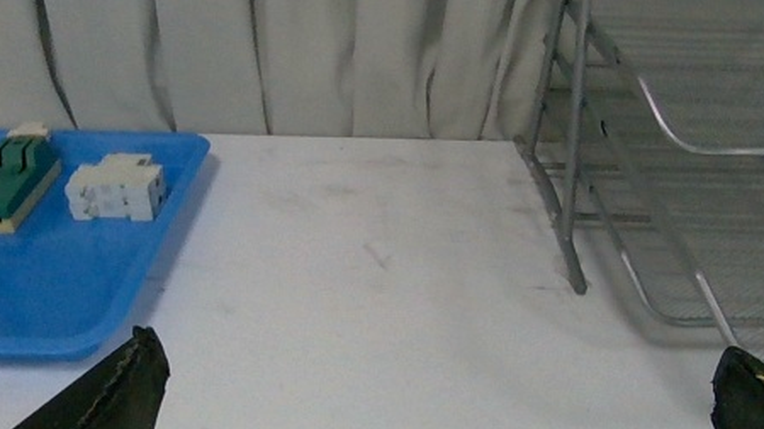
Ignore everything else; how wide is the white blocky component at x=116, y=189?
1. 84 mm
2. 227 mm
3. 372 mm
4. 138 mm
1
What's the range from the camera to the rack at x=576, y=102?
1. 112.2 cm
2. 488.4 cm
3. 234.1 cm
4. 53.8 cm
4
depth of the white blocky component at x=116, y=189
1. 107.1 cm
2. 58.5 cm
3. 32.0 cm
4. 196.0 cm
2
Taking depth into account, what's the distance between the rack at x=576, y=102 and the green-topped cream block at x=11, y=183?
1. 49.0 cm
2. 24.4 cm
1
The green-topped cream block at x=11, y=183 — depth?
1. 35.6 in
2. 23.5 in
2
